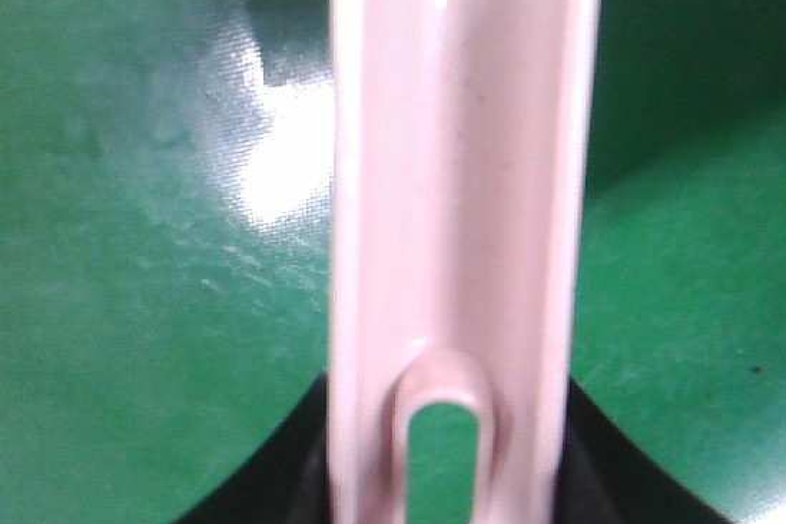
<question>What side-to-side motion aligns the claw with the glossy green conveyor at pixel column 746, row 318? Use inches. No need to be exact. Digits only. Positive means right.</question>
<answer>+3</answer>
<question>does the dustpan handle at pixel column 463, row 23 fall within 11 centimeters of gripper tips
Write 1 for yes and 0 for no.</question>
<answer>1</answer>
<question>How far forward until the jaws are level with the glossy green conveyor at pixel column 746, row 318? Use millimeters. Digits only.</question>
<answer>63</answer>
